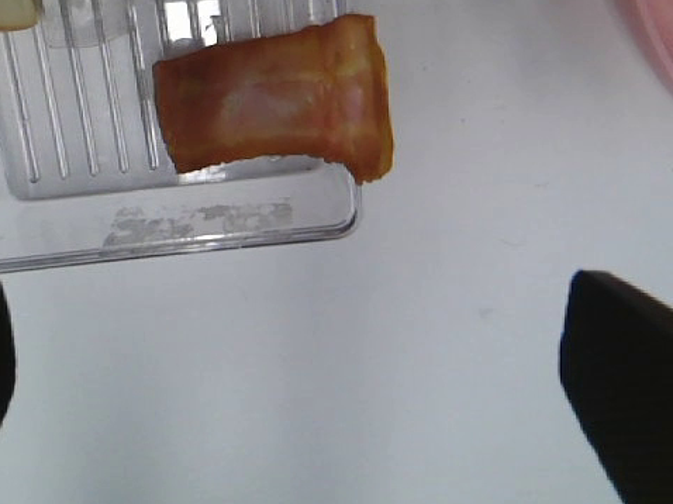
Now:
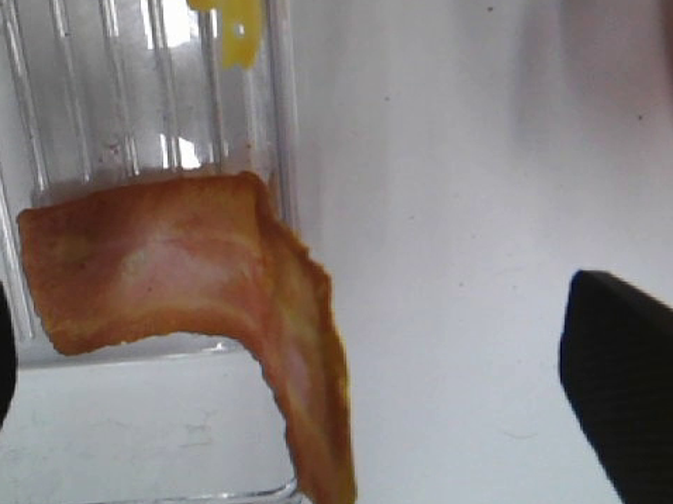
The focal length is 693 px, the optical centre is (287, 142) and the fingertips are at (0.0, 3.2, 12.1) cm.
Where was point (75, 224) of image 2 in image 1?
[192, 71]
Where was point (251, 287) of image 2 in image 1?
[314, 108]
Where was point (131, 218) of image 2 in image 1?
[230, 67]
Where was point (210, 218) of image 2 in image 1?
[284, 65]
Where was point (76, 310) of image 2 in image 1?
[191, 136]
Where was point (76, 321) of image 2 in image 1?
[191, 145]
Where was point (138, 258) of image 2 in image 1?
[233, 98]
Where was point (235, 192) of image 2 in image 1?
[302, 41]
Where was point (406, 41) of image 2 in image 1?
out of view
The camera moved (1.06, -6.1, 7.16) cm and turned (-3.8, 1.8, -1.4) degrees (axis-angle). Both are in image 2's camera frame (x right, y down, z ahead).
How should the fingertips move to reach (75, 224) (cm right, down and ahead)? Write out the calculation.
Same point in image 1: (192, 71)
Lens distortion: small
Corrected for the turn = (192, 71) rotated by (3.8, -1.8, 1.4) degrees = (171, 21)
Disparity in y = 21 - 224 = -203 px
Pixels from centre = 21 - 142 = -121 px
Depth = (focal length × move down - pixels from centre × move ahead) / disparity = (693 × (-6.1) - (-121) × 7.16) / (-203) = (-4227.3 - (-866.36)) / (-203) = -3360.94 / (-203) = 16.6 cm
Right of the camera = (x - centre x) × depth / focal length = (75 - 287) × 16.6 / 693 = -5.1 cm
Down from the camera = (y - centre y) × depth / focal length = (224 - 142) × 16.6 / 693 = 2.0 cm
Offset = (right, down, depth) - fingertips = (-5.1, 2.0, 16.6) - (0.0, 3.2, 12.1) = (-5.1, -1.2, 4.5) cm
Between the fingers? no
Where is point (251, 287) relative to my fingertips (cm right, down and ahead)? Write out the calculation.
Same point in image 1: (314, 108)
Lens distortion: small
Corrected for the turn = (314, 108) rotated by (3.8, -1.8, 1.4) degrees = (294, 62)
Disparity in y = 62 - 287 = -225 px
Pixels from centre = 62 - 142 = -80 px
Depth = (focal length × move down - pixels from centre × move ahead) / disparity = (693 × (-6.1) - (-80) × 7.16) / (-225) = (-4227.3 - (-572.8)) / (-225) = -3654.5 / (-225) = 16.2 cm
Right of the camera = (x - centre x) × depth / focal length = (251 - 287) × 16.2 / 693 = -0.8 cm
Down from the camera = (y - centre y) × depth / focal length = (287 - 142) × 16.2 / 693 = 3.4 cm
Offset = (right, down, depth) - fingertips = (-0.8, 3.4, 16.2) - (0.0, 3.2, 12.1) = (-0.8, 0.2, 4.1) cm
Between the fingers? no
